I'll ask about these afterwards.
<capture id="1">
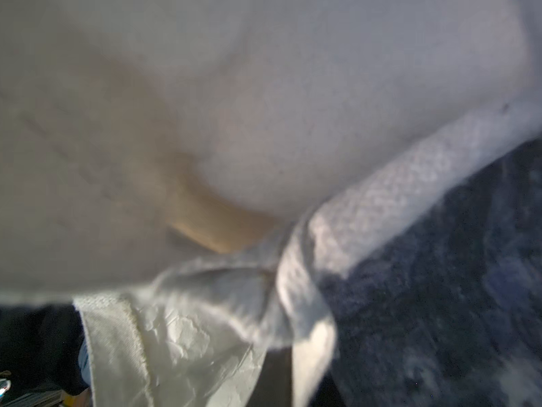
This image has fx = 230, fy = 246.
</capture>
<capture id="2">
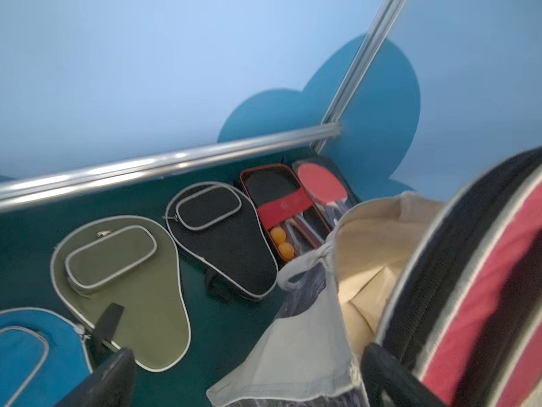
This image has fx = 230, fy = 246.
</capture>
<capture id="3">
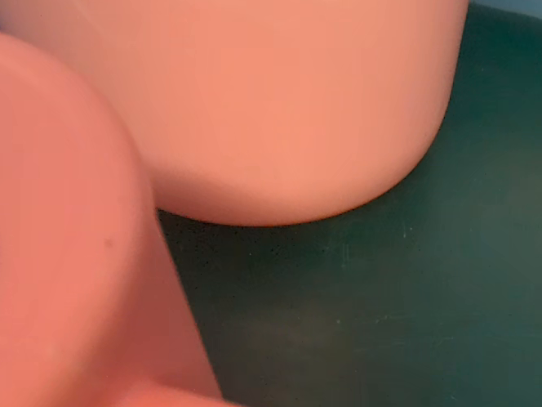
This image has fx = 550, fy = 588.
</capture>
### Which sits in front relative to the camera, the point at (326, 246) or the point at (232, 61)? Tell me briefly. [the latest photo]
The closer one is the point at (232, 61).

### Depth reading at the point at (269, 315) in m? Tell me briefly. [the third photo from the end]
The camera is 0.078 m from the point at (269, 315).

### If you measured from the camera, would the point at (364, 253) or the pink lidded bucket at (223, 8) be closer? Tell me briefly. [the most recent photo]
The pink lidded bucket at (223, 8) sits closer.

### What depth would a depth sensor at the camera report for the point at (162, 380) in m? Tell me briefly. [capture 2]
About 0.307 m.

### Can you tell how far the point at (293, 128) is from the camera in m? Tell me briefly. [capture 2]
Approximately 0.734 m.

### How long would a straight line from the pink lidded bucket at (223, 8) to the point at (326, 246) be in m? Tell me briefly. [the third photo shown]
It comes to 0.085 m.

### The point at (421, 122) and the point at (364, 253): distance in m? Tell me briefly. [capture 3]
approx 0.051 m

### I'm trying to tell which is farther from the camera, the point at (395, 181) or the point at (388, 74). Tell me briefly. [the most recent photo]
The point at (395, 181) is farther.

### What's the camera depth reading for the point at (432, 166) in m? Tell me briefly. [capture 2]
It's about 0.636 m away.

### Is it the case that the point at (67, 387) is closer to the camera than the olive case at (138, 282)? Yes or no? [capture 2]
yes

